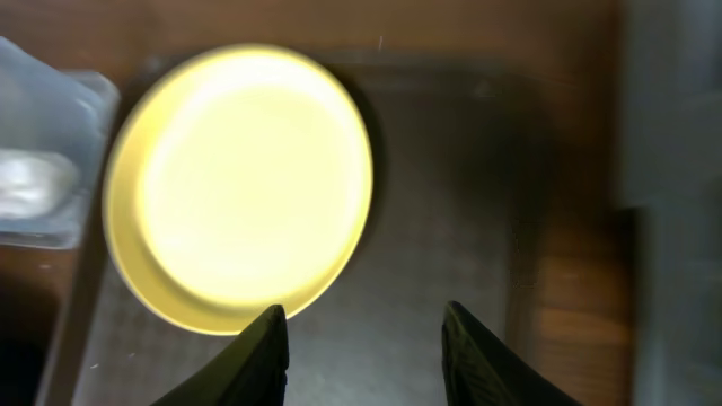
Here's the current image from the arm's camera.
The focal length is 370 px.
**Question:** Tell me the distance between the camera and the spot at (32, 299).
**Answer:** ~27.5 cm

**Question:** Estimate the real-world distance between the spot at (273, 77) and the spot at (32, 299).
**Answer:** ~24.9 cm

**Question:** Has the spot at (564, 277) got more than 30 cm of space between it and the camera?
**Answer:** Nope

**Question:** Distance of the spot at (80, 191) from the lens?
**Answer:** ~27.4 cm

